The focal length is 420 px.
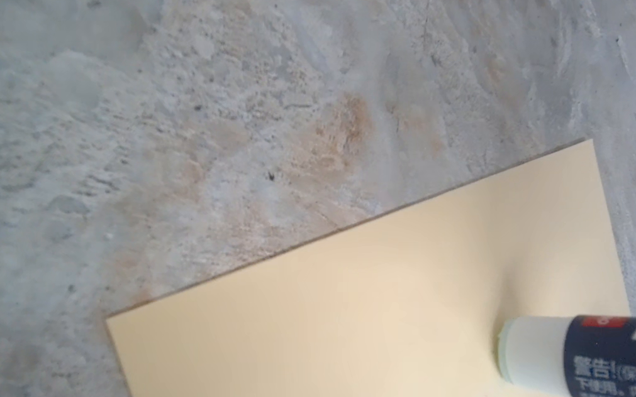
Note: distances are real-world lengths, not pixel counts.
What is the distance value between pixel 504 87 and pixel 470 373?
0.105 m

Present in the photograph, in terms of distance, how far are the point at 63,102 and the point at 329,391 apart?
0.084 metres

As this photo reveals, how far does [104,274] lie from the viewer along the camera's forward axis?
79 mm

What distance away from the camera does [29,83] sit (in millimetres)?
79

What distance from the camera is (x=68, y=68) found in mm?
84

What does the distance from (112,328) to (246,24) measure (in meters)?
0.075

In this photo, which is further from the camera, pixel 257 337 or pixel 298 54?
pixel 298 54

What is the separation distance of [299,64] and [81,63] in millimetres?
54

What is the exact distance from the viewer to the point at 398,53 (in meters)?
0.143

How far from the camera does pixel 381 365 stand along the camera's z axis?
0.113 metres

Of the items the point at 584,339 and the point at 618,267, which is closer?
the point at 584,339

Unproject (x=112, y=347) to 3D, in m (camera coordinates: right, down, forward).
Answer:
(-0.040, 0.027, 0.077)

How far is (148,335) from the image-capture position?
81 millimetres

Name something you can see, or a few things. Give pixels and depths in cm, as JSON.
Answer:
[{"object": "dark blue glue stick", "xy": [630, 363], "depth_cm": 11.1}]

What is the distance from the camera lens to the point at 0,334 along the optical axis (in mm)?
67

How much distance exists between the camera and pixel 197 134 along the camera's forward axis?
0.097 metres

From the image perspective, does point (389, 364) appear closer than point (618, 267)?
Yes

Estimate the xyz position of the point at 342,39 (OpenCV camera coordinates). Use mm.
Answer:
(6, -42, 130)
